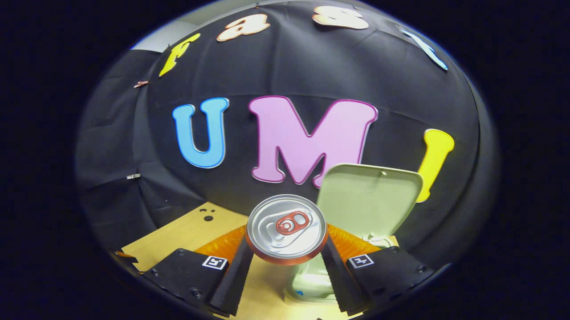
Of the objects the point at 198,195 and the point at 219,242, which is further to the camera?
the point at 198,195

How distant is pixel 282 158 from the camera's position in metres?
0.418

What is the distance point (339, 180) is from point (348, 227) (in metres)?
0.116

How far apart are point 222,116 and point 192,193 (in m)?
0.655

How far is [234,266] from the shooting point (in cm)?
6.2

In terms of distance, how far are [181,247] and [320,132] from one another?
746 millimetres

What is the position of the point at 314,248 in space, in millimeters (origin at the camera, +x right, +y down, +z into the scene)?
(20, 64, 81)

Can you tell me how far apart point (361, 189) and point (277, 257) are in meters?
0.179

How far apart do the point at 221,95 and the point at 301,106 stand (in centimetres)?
26.8

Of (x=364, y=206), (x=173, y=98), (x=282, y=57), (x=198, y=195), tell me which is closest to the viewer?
(x=364, y=206)

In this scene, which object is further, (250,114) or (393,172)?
(250,114)

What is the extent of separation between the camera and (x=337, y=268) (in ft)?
0.198

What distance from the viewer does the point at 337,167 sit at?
0.657 ft

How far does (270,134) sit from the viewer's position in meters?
0.396

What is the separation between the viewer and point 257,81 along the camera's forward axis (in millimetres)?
343

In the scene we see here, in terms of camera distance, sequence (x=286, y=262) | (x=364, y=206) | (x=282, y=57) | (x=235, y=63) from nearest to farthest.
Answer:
1. (x=286, y=262)
2. (x=364, y=206)
3. (x=282, y=57)
4. (x=235, y=63)

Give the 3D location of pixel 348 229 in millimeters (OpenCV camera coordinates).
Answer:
(122, 139, 229)

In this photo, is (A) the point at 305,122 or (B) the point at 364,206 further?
(A) the point at 305,122

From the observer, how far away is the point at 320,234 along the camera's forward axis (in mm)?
88

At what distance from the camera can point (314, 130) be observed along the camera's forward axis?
13.90 inches

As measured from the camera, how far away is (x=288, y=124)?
0.366m

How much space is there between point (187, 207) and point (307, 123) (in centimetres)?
96.6

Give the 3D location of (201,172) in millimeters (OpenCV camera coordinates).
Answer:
(-381, 38, 583)
